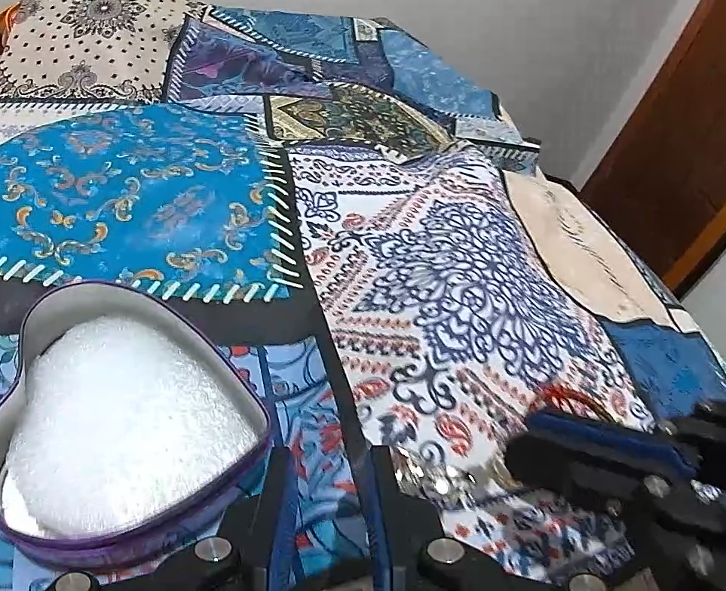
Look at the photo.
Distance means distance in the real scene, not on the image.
### Let me check the distance from the point at (134, 61) to the point at (242, 574). A rough figure will do.
approx 54 centimeters

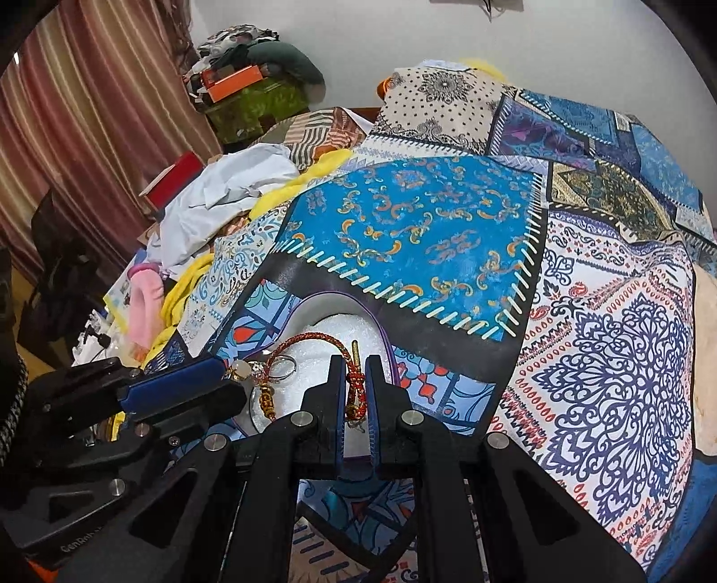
### Let me check the distance from the point at (439, 196) to the point at (520, 148). A rough figure will do.
approx 31 centimeters

